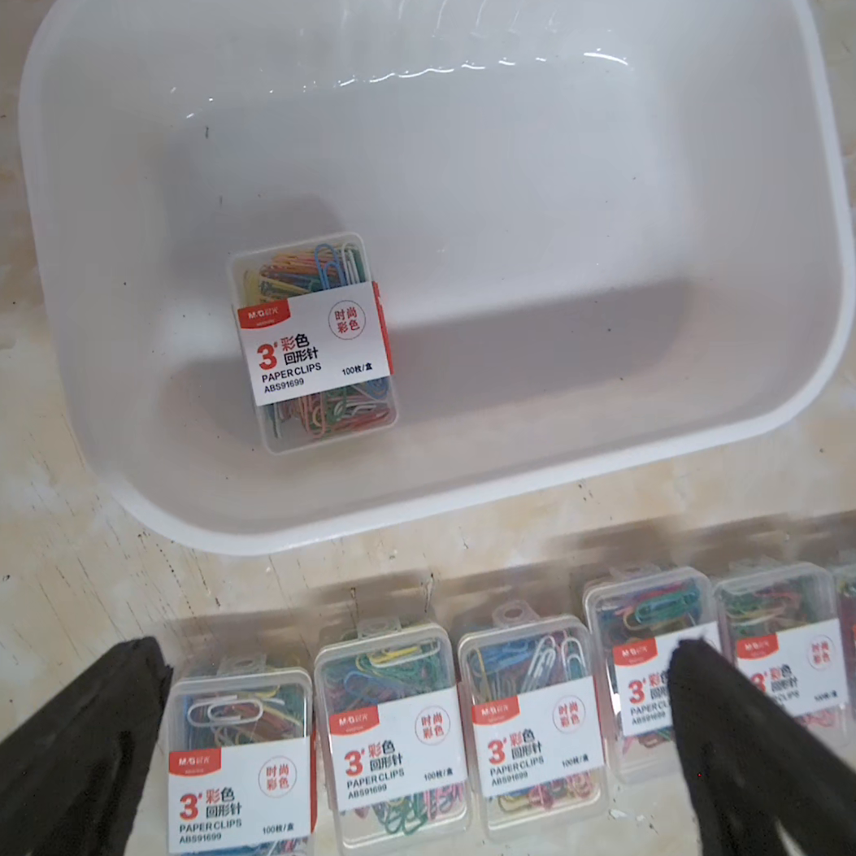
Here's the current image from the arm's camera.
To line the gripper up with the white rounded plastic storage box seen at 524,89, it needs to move 5.0 cm to the right.
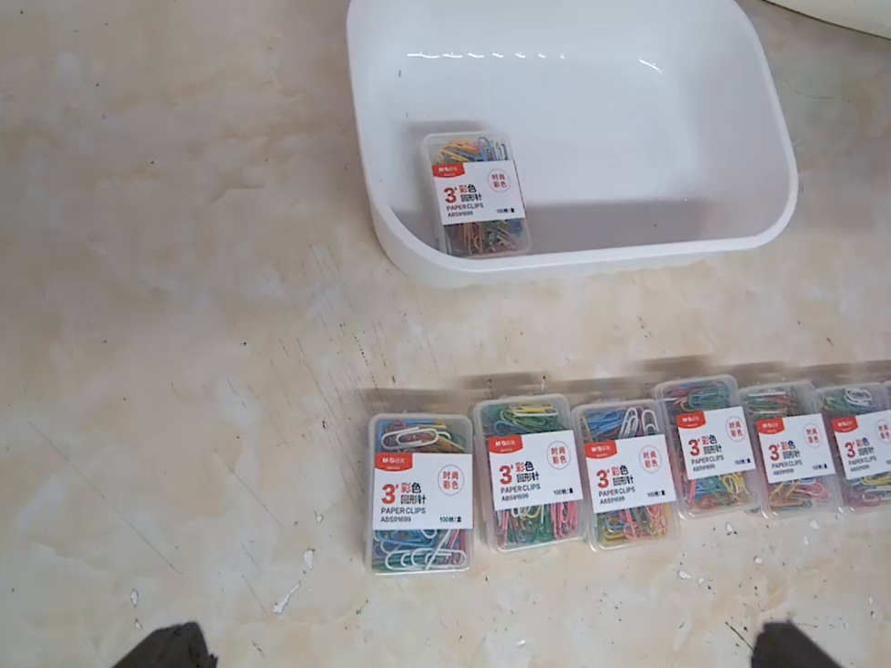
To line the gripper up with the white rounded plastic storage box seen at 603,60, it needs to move 9.1 cm to the right.
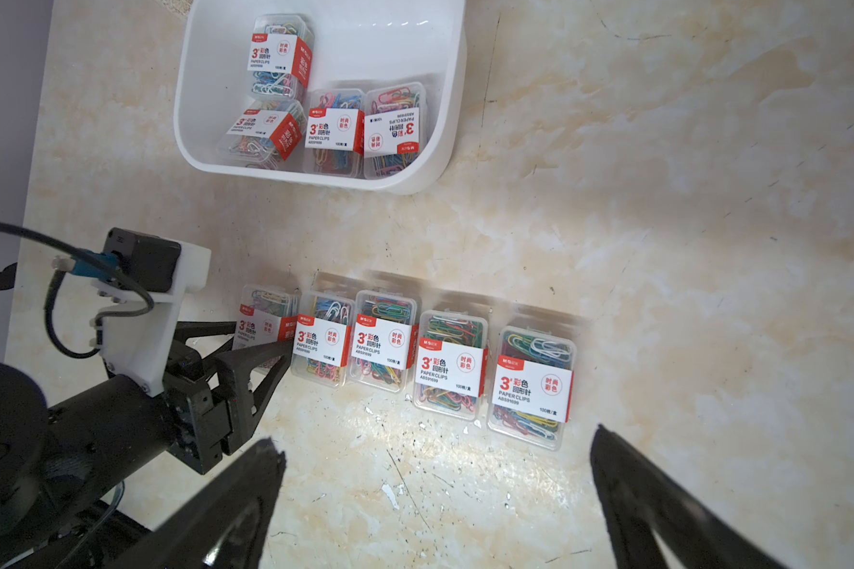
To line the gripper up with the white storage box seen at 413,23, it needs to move 2.4 cm to the left.
